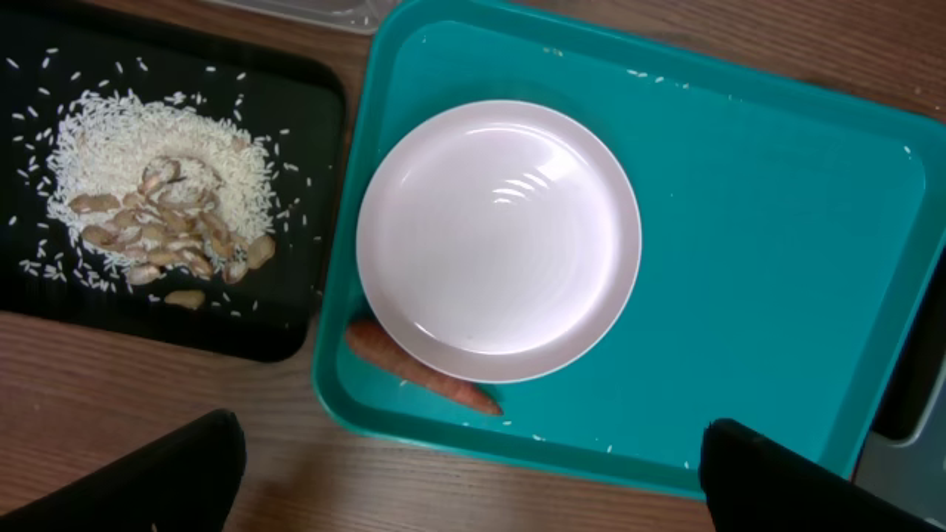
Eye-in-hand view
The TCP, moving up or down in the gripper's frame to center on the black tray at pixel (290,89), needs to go 4.0 centimetres up.
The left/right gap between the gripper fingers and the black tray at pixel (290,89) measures 11.8 centimetres left.
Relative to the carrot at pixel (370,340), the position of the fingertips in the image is lower.
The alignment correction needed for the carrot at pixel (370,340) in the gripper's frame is 6.9 centimetres left and 11.3 centimetres down.
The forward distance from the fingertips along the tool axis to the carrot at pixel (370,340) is 19.5 centimetres.
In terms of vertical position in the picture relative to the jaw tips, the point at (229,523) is further down.
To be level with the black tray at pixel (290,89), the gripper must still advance 25.6 centimetres.
